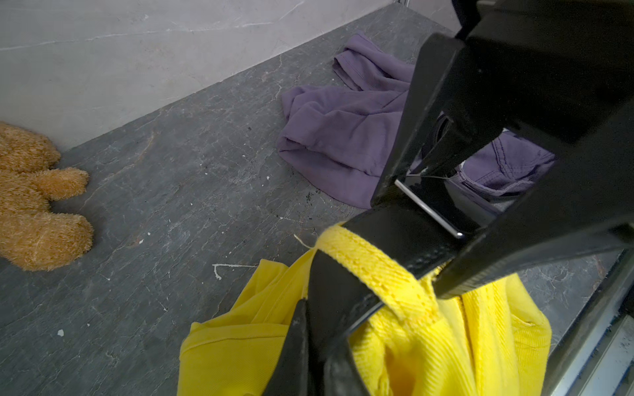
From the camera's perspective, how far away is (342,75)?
0.518 metres

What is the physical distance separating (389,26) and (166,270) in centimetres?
74.1

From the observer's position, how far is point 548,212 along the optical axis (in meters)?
0.061

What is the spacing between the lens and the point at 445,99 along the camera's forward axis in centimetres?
10.0

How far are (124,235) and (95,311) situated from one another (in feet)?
0.329

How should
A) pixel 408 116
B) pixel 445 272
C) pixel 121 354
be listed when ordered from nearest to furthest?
pixel 445 272
pixel 408 116
pixel 121 354

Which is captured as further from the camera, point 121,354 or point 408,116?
point 121,354

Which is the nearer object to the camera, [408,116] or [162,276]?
[408,116]

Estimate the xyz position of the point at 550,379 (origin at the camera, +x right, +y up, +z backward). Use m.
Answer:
(0.267, -0.205, -0.253)

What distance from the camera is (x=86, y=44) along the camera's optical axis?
0.375 meters

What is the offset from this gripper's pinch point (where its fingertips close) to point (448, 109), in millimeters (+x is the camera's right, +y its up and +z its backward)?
(64, 86, -12)

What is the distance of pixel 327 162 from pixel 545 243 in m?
0.335

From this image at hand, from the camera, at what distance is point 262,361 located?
0.210 meters

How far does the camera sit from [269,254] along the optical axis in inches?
13.00

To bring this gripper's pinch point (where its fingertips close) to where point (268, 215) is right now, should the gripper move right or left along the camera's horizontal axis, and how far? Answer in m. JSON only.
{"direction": "left", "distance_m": 0.078}

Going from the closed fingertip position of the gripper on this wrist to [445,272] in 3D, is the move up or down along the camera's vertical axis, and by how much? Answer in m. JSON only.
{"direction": "up", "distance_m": 0.021}

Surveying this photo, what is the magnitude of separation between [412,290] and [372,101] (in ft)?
1.359

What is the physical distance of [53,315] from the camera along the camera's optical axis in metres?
0.301

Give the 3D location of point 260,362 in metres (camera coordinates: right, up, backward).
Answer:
(-0.053, -0.154, -0.210)

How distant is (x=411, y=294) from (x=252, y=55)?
2.001 feet

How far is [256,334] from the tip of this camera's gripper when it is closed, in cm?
17.1

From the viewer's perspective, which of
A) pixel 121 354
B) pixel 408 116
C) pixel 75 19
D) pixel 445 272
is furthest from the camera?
pixel 75 19

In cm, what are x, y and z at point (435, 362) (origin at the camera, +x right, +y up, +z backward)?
(3.9, -5.3, -7.2)

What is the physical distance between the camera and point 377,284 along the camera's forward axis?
0.069m

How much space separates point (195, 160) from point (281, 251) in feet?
0.787

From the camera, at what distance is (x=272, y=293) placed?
0.271 meters

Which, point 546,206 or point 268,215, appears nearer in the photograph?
point 546,206
